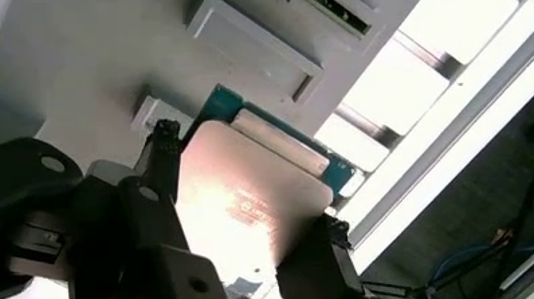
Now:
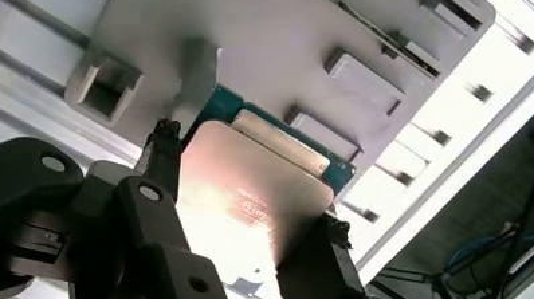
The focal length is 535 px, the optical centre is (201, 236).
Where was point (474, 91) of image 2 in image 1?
[437, 65]
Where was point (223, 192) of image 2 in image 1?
moved
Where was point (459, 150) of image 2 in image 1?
[415, 158]
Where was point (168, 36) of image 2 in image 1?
out of view
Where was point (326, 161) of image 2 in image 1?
moved
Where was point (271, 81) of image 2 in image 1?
[102, 46]
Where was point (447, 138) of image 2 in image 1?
[396, 139]
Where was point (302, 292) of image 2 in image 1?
on the gripper
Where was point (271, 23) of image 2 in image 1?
out of view
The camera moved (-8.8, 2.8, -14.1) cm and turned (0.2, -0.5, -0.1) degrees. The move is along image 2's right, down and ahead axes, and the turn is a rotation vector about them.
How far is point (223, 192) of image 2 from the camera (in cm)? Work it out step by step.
In image 1: it moved, so can't triangulate
Depth ≈ 14.2 cm
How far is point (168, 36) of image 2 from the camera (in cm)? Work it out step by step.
In image 1: out of view, so can't triangulate
Depth ≈ 35.2 cm
